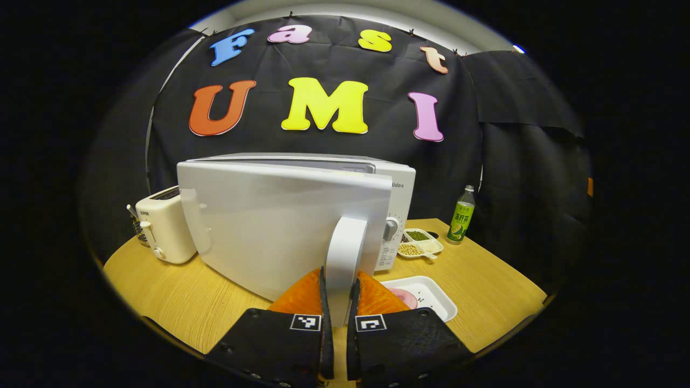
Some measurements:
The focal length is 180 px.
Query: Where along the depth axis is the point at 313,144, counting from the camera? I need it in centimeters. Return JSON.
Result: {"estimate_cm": 61.0}
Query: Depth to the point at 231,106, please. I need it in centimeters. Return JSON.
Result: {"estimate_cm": 48.4}
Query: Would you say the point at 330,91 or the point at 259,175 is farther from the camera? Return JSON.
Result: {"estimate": "point at 330,91"}
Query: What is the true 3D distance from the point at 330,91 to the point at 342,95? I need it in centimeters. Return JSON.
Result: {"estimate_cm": 4.9}
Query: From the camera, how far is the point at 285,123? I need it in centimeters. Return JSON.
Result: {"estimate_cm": 56.8}
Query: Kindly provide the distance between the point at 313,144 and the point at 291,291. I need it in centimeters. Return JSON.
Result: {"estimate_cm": 59.6}
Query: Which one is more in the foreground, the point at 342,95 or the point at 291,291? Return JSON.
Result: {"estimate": "point at 291,291"}
